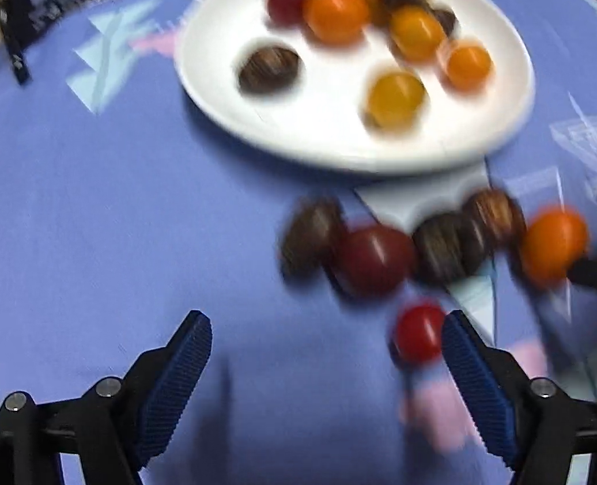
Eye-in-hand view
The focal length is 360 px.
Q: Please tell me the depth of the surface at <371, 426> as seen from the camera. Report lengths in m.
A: Its depth is about 0.151 m.
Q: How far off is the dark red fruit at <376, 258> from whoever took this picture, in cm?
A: That's 14.6 cm.
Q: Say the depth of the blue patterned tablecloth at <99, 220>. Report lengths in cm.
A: Depth: 20.0 cm.
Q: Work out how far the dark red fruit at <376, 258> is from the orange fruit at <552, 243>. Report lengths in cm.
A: It comes to 8.8 cm.
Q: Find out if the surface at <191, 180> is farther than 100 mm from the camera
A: Yes.
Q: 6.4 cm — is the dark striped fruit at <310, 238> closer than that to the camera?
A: No.
